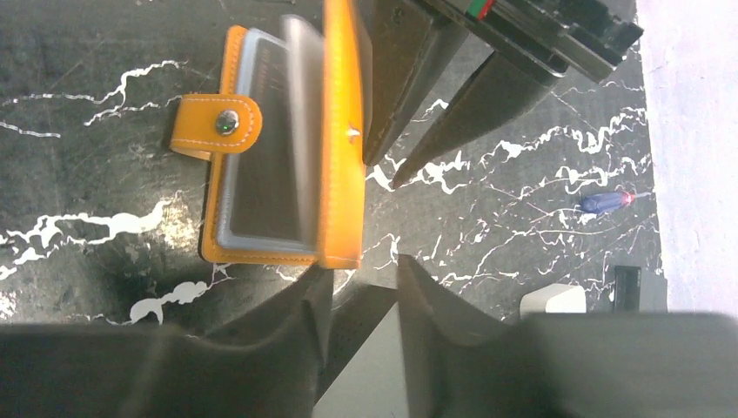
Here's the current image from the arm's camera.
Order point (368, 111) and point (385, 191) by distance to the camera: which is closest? It's point (368, 111).
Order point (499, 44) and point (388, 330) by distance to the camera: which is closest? It's point (499, 44).
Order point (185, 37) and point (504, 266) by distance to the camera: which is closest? It's point (185, 37).
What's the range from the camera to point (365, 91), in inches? Its depth is about 6.0 in.
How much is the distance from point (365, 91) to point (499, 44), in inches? I get 2.2 in.
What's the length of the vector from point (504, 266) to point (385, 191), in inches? I'd say 5.2 in.
